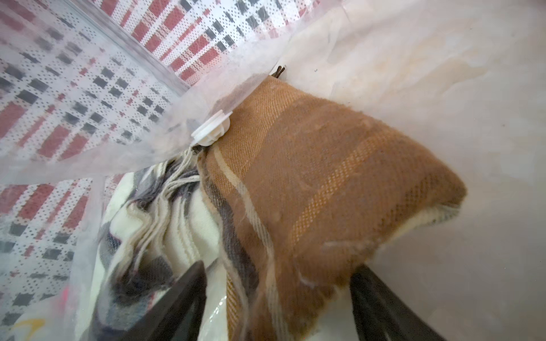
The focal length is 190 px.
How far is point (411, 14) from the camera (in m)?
0.202
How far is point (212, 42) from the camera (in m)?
0.487
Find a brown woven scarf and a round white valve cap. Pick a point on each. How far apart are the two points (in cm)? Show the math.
Brown woven scarf: pixel (317, 181), depth ≈ 10.5 cm
Round white valve cap: pixel (211, 130), depth ≈ 18.7 cm
Gap in the image plane ≈ 9.4 cm
Depth gap = 18.7 - 10.5 = 8.2 cm
Distance = √(gap in the image plane² + depth gap²) = √(9.4² + 8.2²) = 12.5 cm
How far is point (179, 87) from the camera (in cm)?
62.0
